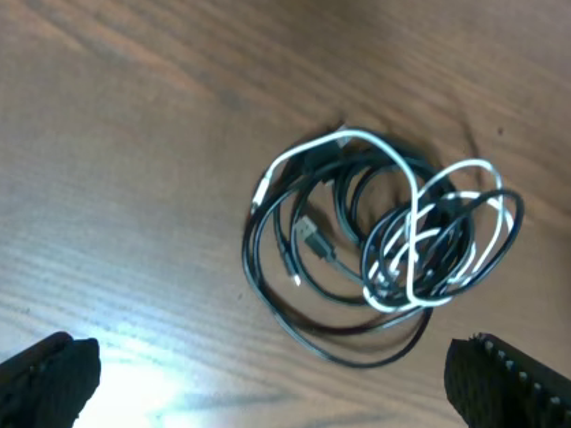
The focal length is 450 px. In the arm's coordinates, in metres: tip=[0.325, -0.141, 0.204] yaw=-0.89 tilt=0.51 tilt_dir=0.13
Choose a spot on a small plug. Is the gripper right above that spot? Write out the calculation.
Small plug: at (309, 234)
Spot straight below the gripper: (184, 243)
Offset right in the image ~ 0.088 m
Offset up in the image ~ 0.004 m
Image right, in the arm's axes = (cos(yaw), sin(yaw)) = (cos(-0.89), sin(-0.89)) = (0.629, -0.777)
Image up, in the arm's axes = (-sin(yaw), cos(yaw)) = (0.777, 0.629)
Move = offset right * image right + offset up * image up = 0.088 * (0.629, -0.777) + 0.004 * (0.777, 0.629) = (0.058, -0.066) m
Goal = tip + move = (0.325, -0.141) + (0.058, -0.066) = (0.383, -0.207) m
Distance to move = sqrt(0.058**2 + (-0.066)**2) = 0.088 m
Lined up (within 0.02 m)? 0.088 >= 0.02, so no
